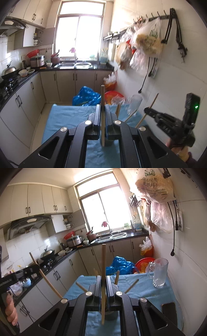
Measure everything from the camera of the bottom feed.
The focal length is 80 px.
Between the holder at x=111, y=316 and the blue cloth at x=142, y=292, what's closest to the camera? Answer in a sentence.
Between the holder at x=111, y=316 and the blue cloth at x=142, y=292, the lens is nearest to the holder.
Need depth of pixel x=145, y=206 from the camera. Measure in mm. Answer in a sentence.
The depth of pixel x=145, y=206 is 656 mm.
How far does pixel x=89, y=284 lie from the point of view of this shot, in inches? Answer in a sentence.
From the lens, pixel x=89, y=284 is about 22.2 in away.
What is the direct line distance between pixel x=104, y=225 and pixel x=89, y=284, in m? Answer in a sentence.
Pixel x=104, y=225 and pixel x=89, y=284 are 1.388 m apart.
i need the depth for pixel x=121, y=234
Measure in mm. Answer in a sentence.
The camera sees pixel x=121, y=234 at a depth of 1558 mm.
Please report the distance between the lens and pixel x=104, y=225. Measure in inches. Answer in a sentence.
Measured from the camera, pixel x=104, y=225 is 63.7 in away.
